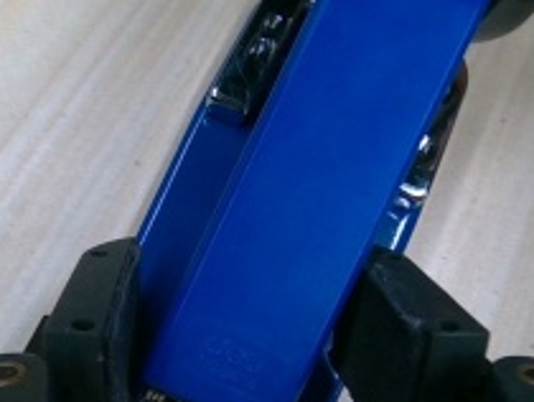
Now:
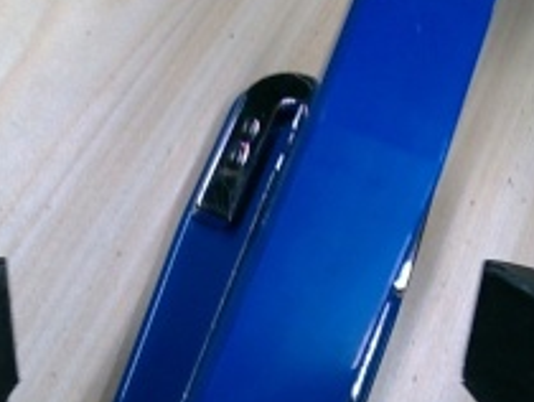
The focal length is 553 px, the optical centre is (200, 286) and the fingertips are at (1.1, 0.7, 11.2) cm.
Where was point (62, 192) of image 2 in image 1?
[78, 100]
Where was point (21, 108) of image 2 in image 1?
[34, 15]
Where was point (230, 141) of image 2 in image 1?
[249, 37]
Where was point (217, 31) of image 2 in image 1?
out of view
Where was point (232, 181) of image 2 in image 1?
[251, 73]
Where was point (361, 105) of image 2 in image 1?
out of view
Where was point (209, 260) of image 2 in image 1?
[218, 159]
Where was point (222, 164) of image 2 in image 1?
[241, 58]
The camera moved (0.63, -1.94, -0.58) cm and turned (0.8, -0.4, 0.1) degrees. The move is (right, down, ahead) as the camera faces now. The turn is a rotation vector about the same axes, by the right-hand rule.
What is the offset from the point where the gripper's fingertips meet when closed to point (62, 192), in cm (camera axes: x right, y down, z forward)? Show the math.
Same point in image 1: (78, 100)
Lens distortion: small
Corrected for the turn = (78, 100) rotated by (-0.8, 0.4, -0.1) degrees = (82, 109)
Disparity in y = 109 − 192 = -83 px
Pixels from centre = 109 − 286 = -177 px
Depth = (focal length × move down − pixels from centre × move ahead) / disparity = (553 × (-1.94) − (-177) × (-0.58)) / (-83) = (-1072.82 − 102.66) / (-83) = -1175.48 / (-83) = 14.2 cm
Right of the camera = (x − centre x) × depth / focal length = (62 − 200) × 14.2 / 553 = -3.5 cm
Down from the camera = (y − centre y) × depth / focal length = (192 − 286) × 14.2 / 553 = -2.4 cm
Offset = (right, down, depth) − fingertips = (-3.5, -2.4, 14.2) − (1.1, 0.7, 11.2) = (-4.6, -3.1, 3.0) cm
Is that point where the fingertips would close? no
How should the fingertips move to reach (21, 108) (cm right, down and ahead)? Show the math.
Same point in image 1: (34, 15)
Lens distortion: small
Corrected for the turn = (34, 15) rotated by (-0.8, 0.4, -0.1) degrees = (39, 25)
Disparity in y = 25 − 108 = -83 px
Pixels from centre = 25 − 286 = -261 px
Depth = (focal length × move down − pixels from centre × move ahead) / disparity = (553 × (-1.94) − (-261) × (-0.58)) / (-83) = (-1072.82 − 151.38) / (-83) = -1224.2 / (-83) = 14.7 cm
Right of the camera = (x − centre x) × depth / focal length = (21 − 200) × 14.7 / 553 = -4.8 cm
Down from the camera = (y − centre y) × depth / focal length = (108 − 286) × 14.7 / 553 = -4.7 cm
Offset = (right, down, depth) − fingertips = (-4.8, -4.7, 14.7) − (1.1, 0.7, 11.2) = (-5.9, -5.4, 3.5) cm
Is that point where the fingertips would close? no
